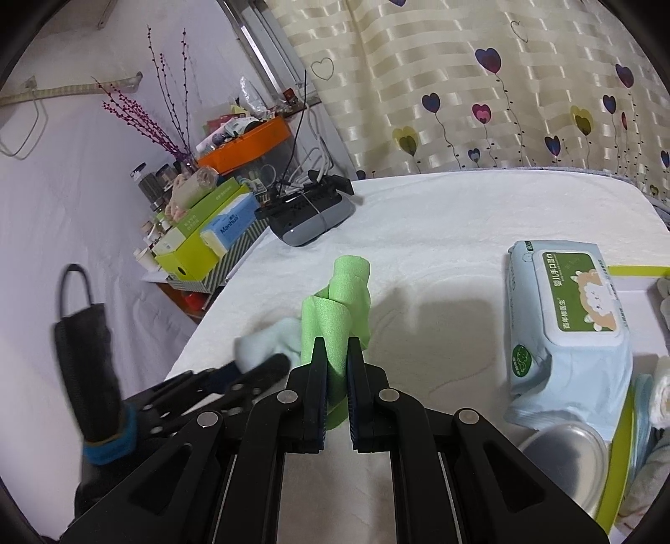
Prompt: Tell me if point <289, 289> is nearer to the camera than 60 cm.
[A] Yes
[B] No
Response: A

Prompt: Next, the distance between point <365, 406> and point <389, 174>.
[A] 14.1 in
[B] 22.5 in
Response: B

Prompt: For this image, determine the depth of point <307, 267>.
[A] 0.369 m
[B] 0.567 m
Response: A

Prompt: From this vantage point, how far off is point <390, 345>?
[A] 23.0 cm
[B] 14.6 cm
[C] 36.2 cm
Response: A

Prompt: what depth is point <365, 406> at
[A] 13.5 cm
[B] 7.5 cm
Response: B

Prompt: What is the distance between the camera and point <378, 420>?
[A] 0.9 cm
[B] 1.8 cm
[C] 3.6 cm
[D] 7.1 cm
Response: D

